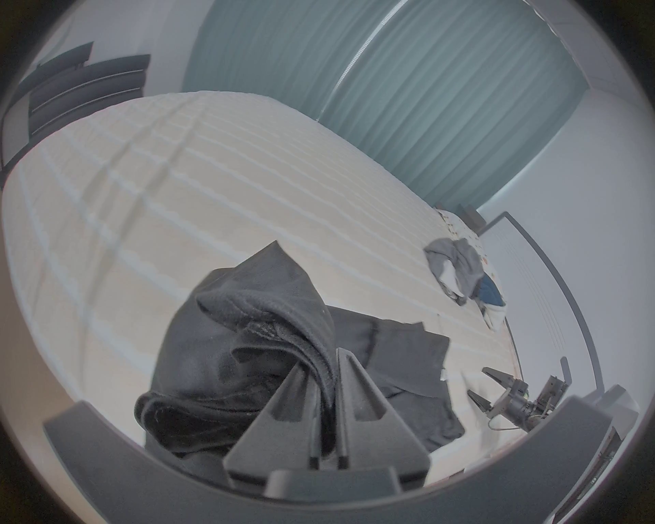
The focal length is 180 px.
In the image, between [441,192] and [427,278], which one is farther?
[441,192]

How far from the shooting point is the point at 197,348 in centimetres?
12.3

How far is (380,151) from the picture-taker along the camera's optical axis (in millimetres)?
1311

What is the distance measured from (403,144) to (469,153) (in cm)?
59.9

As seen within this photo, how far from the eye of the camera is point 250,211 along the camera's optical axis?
0.867ft

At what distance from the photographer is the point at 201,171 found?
0.252 metres

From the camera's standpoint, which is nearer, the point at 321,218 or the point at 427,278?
the point at 321,218

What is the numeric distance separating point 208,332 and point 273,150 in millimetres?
466

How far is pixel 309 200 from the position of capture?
36.7cm

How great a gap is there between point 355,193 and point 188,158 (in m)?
0.438

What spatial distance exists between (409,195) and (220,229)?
1.080 meters

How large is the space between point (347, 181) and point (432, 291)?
424mm

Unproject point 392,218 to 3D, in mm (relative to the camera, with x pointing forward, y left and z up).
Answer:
(572, -222, 149)

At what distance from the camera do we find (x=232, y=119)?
0.428 m

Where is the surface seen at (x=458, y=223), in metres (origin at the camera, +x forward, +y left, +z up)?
(1.077, -0.948, 0.276)

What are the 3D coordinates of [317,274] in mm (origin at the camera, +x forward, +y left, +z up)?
(264, 14, -19)

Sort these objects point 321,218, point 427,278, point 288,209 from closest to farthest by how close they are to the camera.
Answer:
point 288,209, point 321,218, point 427,278

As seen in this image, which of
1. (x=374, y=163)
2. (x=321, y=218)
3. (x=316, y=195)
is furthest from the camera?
(x=374, y=163)

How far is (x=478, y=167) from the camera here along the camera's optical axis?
114.7 cm

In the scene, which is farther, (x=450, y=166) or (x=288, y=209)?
(x=450, y=166)

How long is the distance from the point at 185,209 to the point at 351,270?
0.915 feet

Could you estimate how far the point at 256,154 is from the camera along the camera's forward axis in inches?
14.45

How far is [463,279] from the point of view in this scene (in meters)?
0.443
